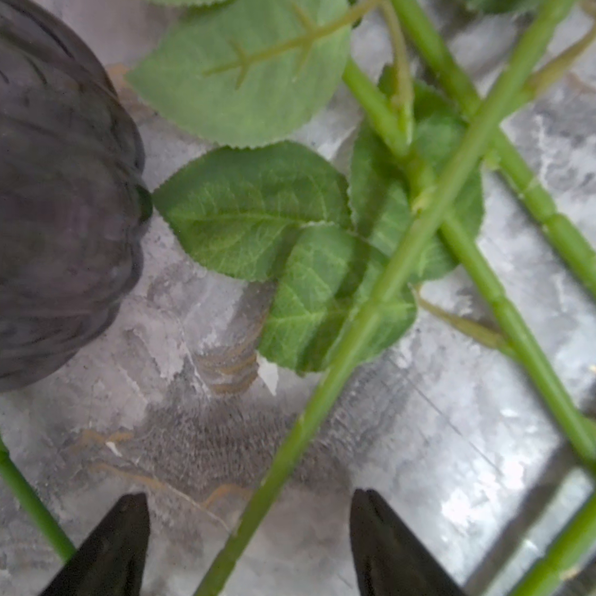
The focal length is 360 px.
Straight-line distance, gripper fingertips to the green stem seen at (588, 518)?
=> 8.1 cm
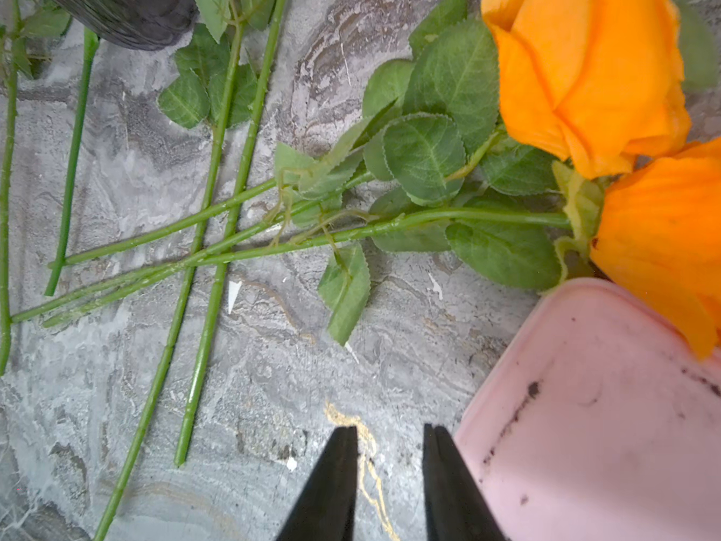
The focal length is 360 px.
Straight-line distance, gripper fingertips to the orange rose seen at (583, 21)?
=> 11.5 cm
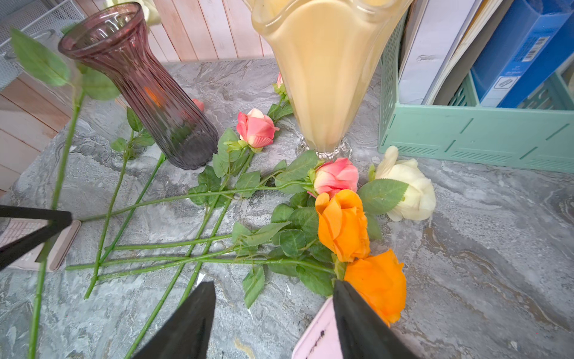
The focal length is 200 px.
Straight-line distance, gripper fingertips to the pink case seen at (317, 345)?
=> 15.7 cm
